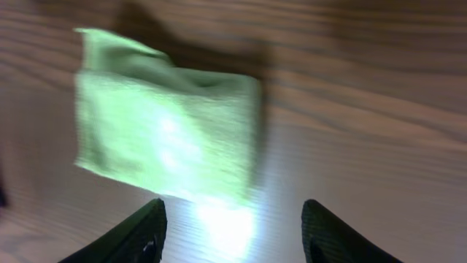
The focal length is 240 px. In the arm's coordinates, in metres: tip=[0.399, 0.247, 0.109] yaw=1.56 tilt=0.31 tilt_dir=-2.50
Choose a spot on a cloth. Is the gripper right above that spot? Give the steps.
Cloth: pixel (143, 98)
Going straight down, the gripper lands at: (258, 146)
Error right in the picture: about -0.075 m
Error up in the picture: about 0.043 m
Picture right, in the arm's axes = (cos(yaw), sin(yaw)) = (cos(1.56), sin(1.56)) = (0.011, 1.000)
Picture up, in the arm's axes = (-sin(yaw), cos(yaw)) = (-1.000, 0.011)
Move = error right * picture right + error up * picture up = -0.075 * (0.011, 1.000) + 0.043 * (-1.000, 0.011) = (-0.044, -0.075) m
Goal = tip + move = (0.399, 0.247) + (-0.044, -0.075) = (0.355, 0.172) m
Length of the move = sqrt((-0.044)^2 + (-0.075)^2) = 0.087 m
Lined up (within 0.02 m)? 0.087 >= 0.02, so no
